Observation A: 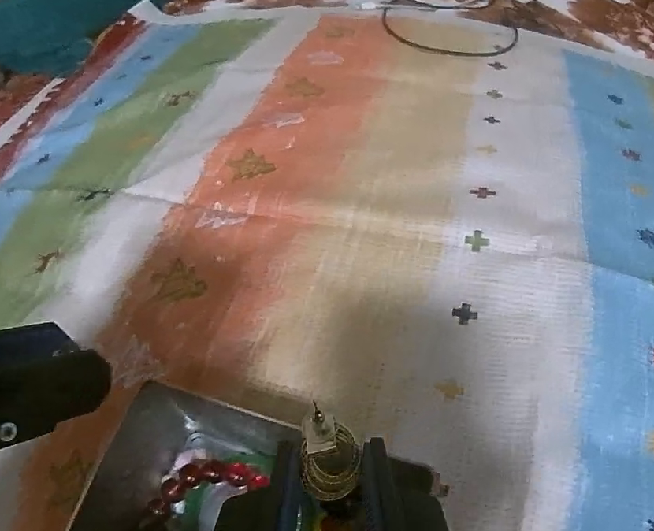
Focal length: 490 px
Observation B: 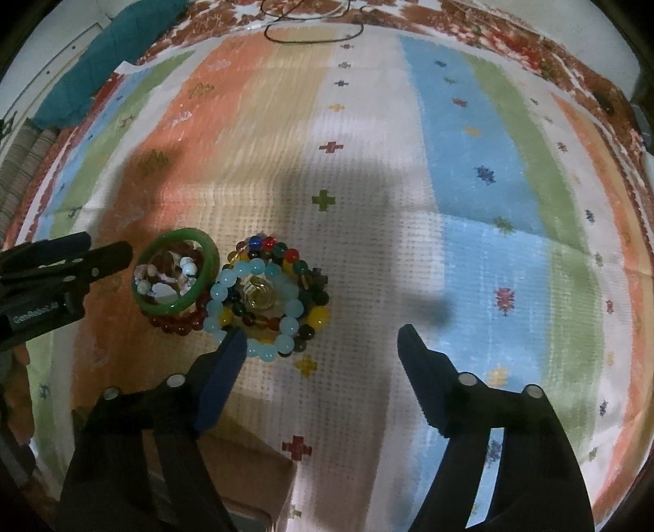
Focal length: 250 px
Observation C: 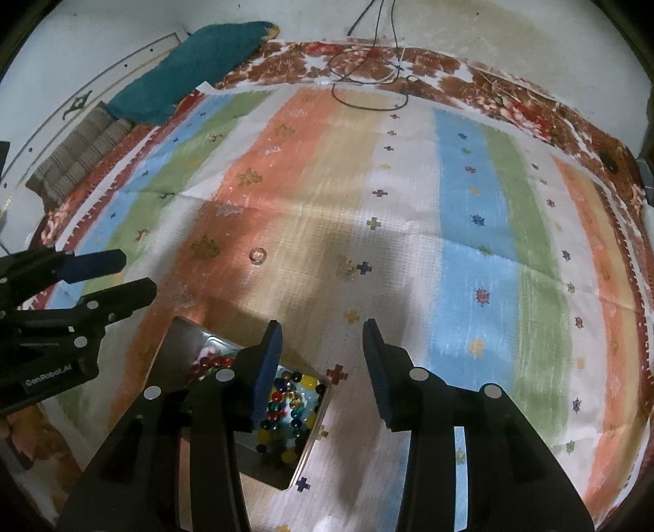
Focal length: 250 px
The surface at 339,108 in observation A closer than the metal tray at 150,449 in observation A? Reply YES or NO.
NO
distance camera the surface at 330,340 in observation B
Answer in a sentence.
It's about 15.2 centimetres away.
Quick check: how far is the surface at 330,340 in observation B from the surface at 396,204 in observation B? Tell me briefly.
Somewhere around 10.4 centimetres.
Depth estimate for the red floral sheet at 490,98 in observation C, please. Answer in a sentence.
I'd estimate 48.1 centimetres.
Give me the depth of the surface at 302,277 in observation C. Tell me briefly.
Roughly 26.9 centimetres from the viewpoint.
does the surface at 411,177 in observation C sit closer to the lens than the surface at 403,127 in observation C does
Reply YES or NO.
YES
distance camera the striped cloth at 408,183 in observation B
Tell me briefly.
About 18.0 centimetres.
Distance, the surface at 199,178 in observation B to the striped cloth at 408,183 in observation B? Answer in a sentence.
I'd say 17.8 centimetres.
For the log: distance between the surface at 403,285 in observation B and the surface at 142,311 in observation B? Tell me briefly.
19.6 centimetres
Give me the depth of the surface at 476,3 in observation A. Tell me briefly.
Somewhere near 63.6 centimetres.
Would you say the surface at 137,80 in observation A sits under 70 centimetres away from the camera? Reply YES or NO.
YES
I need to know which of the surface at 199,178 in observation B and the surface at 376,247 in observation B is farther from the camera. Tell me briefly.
The surface at 199,178 in observation B, by depth.
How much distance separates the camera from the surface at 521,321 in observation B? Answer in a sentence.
It's roughly 14.6 centimetres from the lens.
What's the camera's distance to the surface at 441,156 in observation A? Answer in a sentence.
The depth is 39.8 centimetres.
